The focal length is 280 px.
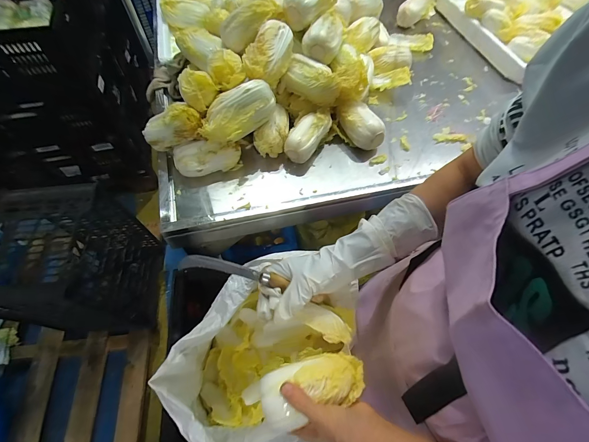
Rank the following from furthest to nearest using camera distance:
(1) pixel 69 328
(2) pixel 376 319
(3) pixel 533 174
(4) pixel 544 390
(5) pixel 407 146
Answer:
1. (1) pixel 69 328
2. (5) pixel 407 146
3. (2) pixel 376 319
4. (3) pixel 533 174
5. (4) pixel 544 390

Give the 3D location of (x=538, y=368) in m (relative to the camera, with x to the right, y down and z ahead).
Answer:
(0.142, 0.086, 0.165)

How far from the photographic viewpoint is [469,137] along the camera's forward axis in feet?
2.242

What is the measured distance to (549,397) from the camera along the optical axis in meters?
0.165

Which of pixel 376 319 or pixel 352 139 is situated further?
pixel 352 139

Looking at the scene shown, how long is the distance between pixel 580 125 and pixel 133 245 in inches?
46.26

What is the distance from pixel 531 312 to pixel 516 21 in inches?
40.95

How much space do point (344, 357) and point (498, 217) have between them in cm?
25.7

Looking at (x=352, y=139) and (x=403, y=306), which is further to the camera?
(x=352, y=139)

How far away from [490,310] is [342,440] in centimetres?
22.7

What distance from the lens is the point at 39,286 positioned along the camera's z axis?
26.68 inches

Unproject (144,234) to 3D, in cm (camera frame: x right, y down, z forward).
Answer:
(-58.2, 5.3, 108.9)

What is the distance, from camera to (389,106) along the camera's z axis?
745mm

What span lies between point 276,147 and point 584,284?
19.98 inches

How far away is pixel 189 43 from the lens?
628 mm

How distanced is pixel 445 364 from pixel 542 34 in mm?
1011

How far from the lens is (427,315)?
32.3 centimetres

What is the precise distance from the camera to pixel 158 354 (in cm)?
109.3

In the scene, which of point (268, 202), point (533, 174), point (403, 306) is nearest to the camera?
point (533, 174)

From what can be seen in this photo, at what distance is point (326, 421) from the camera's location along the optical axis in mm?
304

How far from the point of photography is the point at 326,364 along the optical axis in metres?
0.352

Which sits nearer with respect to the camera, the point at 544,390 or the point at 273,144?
the point at 544,390

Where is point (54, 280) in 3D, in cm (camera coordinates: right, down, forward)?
(-58.7, 14.5, 68.2)
